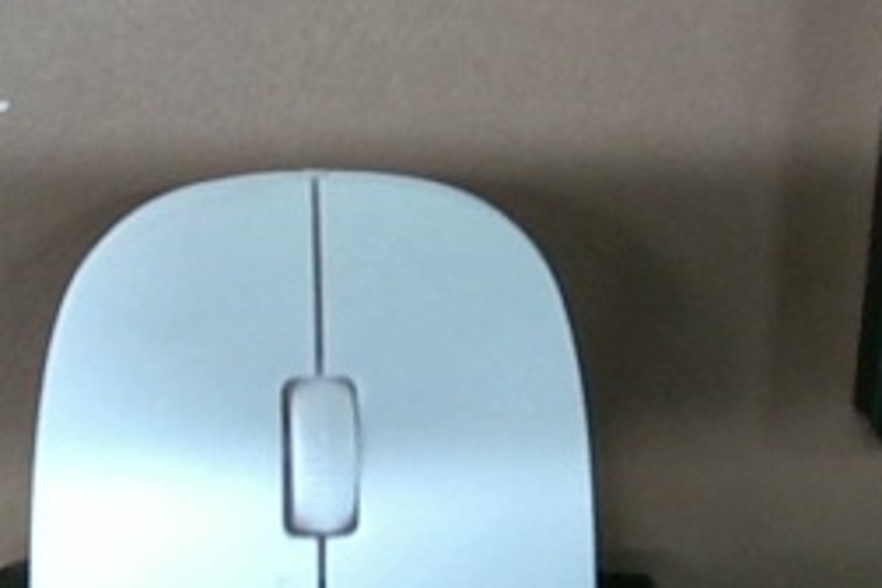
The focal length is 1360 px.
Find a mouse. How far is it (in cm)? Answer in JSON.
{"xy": [313, 516], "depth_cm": 13.5}
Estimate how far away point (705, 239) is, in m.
0.16
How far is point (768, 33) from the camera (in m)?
0.16
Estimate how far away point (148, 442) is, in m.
0.14
